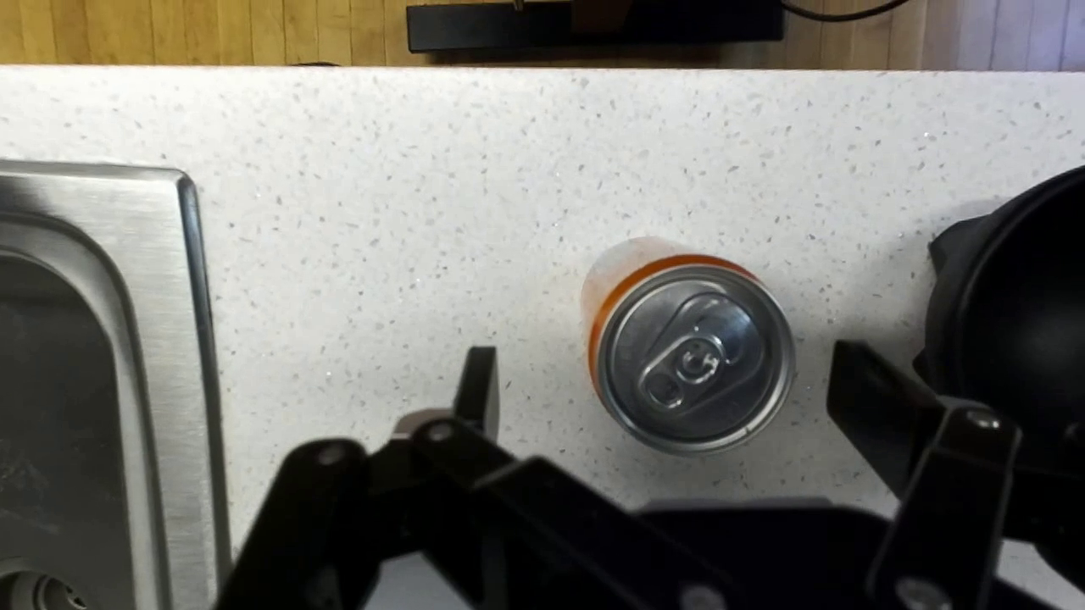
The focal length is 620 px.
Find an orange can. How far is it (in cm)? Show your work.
Pixel: (687, 331)
Endpoints: (587, 355), (790, 331)
Size in pixels = √((790 - 587)² + (355 - 331)²) = 204 px
Physical size ≈ 5.6 cm
Distance from the camera = focal length × physical size / size in pixels = 620 × 5.6 / 204 = 17.0 cm
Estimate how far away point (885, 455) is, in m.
0.136
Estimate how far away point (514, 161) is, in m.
0.266
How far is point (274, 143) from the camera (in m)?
0.267
